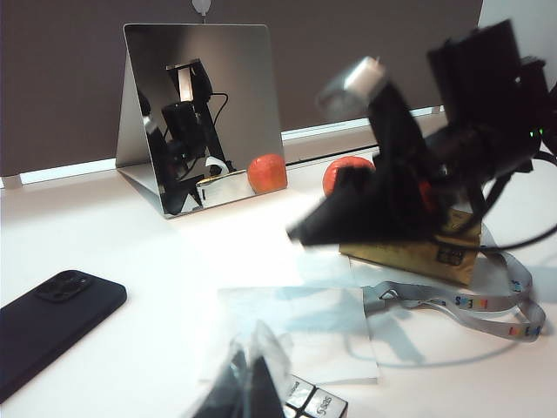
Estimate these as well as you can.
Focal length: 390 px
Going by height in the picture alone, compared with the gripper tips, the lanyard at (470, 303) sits higher.
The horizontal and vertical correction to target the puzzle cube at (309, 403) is 2.1 centimeters right and 11.0 centimeters down.
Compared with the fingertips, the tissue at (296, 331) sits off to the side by 1.6 centimeters right.
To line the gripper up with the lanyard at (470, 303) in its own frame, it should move 17.1 centimeters right and 16.5 centimeters down.
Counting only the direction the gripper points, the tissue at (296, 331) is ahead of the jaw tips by 17.3 centimeters.
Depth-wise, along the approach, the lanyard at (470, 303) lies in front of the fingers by 20.6 centimeters.
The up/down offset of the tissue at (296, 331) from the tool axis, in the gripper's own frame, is 16.7 centimeters down.
